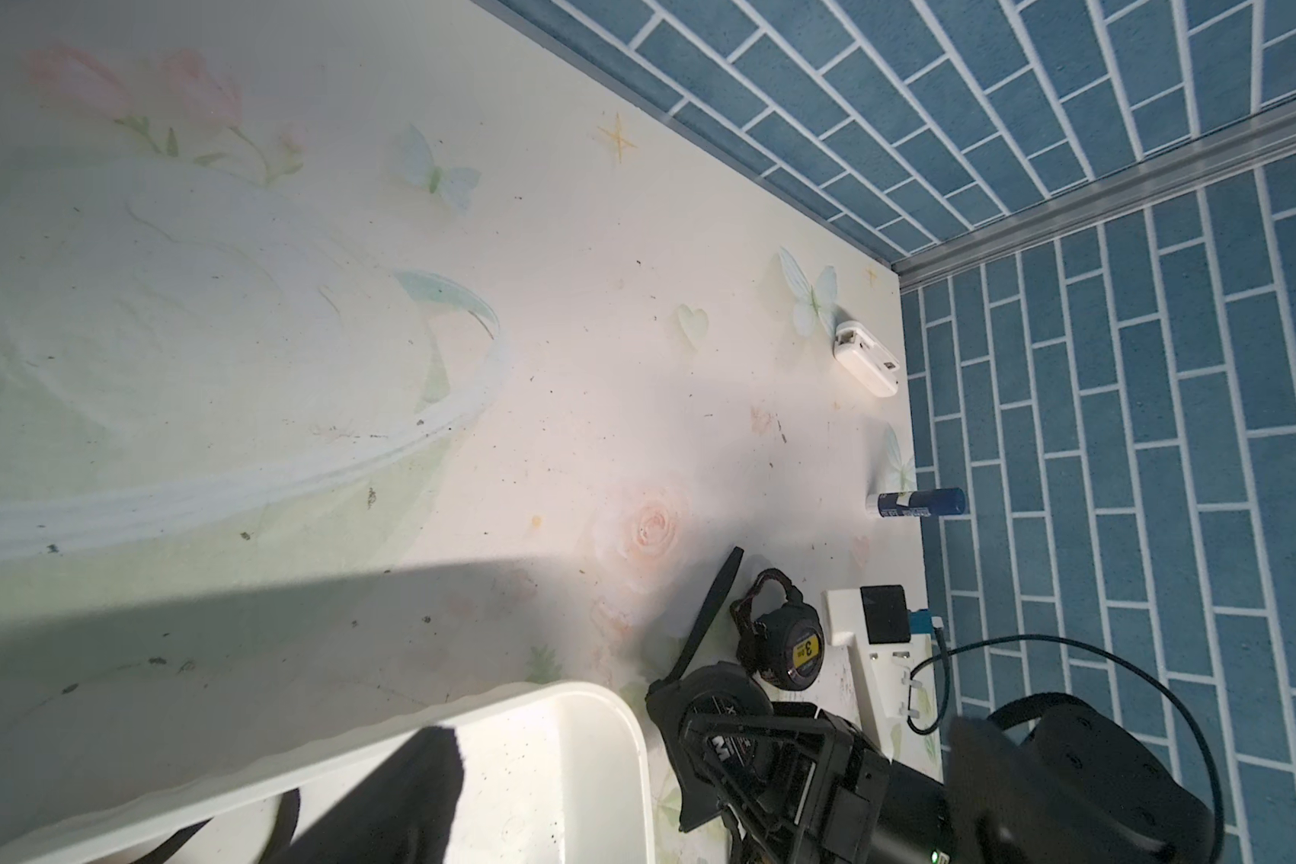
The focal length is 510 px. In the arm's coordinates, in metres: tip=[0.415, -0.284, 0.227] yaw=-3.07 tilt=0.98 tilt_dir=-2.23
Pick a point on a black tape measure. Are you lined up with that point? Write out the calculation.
Black tape measure: at (781, 640)
Where the gripper would land if lowered straight down: (384, 621)
Gap right in the image: about 0.259 m
Gap up in the image: about -0.034 m
Image right, in the arm's axes = (cos(yaw), sin(yaw)) = (cos(-3.07), sin(-3.07)) = (-0.997, -0.072)
Image up, in the arm's axes = (-sin(yaw), cos(yaw)) = (0.072, -0.997)
Move = gap right * image right + gap up * image up = 0.259 * (-0.997, -0.072) + (-0.034) * (0.072, -0.997) = (-0.261, 0.015) m
New position = tip + move = (0.415, -0.284) + (-0.261, 0.015) = (0.154, -0.269) m
Length of the move = sqrt((-0.261)^2 + 0.015^2) = 0.261 m
Lined up (within 0.02 m)? 0.261 >= 0.02, so no
